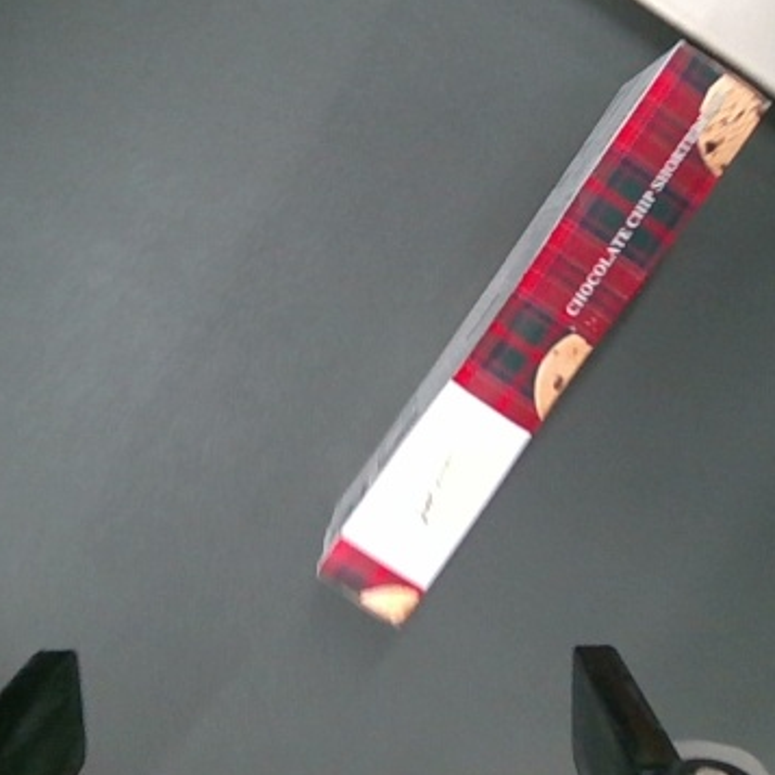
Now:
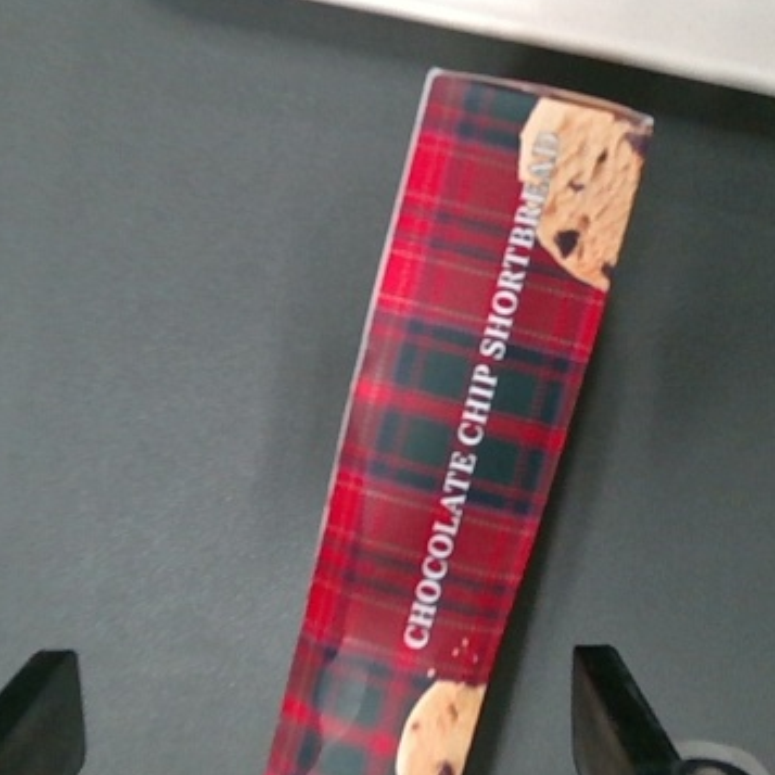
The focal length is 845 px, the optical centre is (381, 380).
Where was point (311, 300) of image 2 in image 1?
[513, 145]
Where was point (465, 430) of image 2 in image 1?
[630, 222]
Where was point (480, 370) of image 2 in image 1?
[648, 192]
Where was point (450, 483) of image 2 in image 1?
[614, 245]
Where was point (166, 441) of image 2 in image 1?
[395, 198]
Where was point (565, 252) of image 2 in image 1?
[707, 152]
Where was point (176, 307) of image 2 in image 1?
[431, 119]
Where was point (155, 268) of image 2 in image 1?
[427, 90]
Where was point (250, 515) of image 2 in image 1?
[430, 260]
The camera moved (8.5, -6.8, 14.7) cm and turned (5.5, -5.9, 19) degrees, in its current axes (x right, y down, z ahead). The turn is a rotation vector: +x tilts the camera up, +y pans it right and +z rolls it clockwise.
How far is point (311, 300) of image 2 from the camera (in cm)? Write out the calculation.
Same point in image 1: (513, 145)
Lens distortion: small
Corrected for the turn = (513, 145) rotated by (-5.5, 5.9, -19) degrees = (527, 182)
Shift in x = 527 - 311 = 216 px
Pixels from centre = 527 - 381 = 146 px
Depth = (focal length · move right - pixels from centre · move ahead) / shift = (845 · 8.5 - 146 · 14.7) / 216 = (7182.5 - 2146.2) / 216 = 5036.3 / 216 = 23.3 cm
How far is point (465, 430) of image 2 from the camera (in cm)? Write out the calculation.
Same point in image 1: (630, 222)
Lens distortion: small
Corrected for the turn = (630, 222) rotated by (-5.5, 5.9, -19) degrees = (667, 212)
Shift in y = 212 - 430 = -218 px
Pixels from centre = 212 - 380 = -168 px
Depth = (focal length · move down - pixels from centre · move ahead) / shift = (845 · (-6.8) - (-168) · 14.7) / (-218) = (-5746 - (-2469.6)) / (-218) = -3276.4 / (-218) = 15.0 cm
